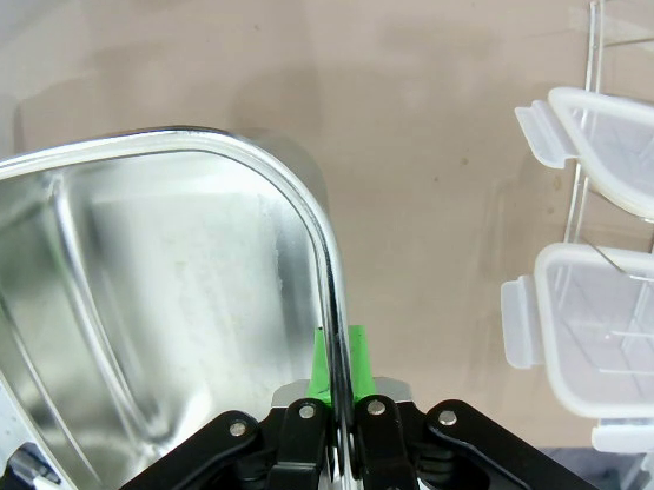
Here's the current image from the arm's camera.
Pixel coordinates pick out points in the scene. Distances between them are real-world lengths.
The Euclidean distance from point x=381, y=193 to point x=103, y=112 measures 0.271 meters.
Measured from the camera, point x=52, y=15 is 0.330 meters away.
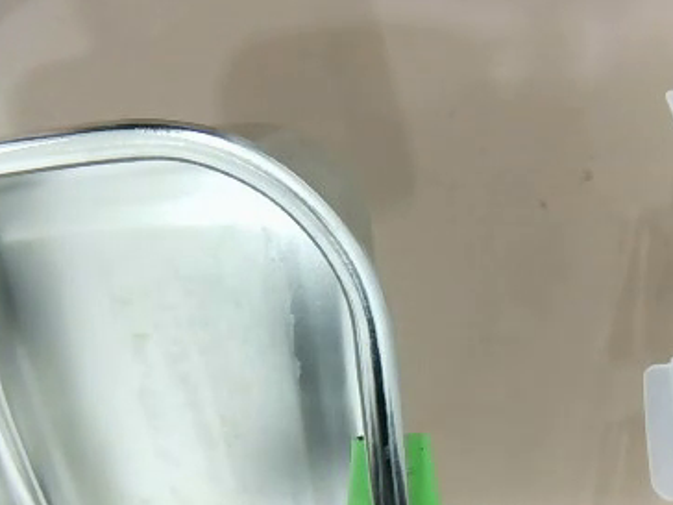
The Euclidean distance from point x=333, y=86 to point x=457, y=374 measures 0.168 meters.
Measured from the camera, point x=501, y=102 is 0.318 meters away.
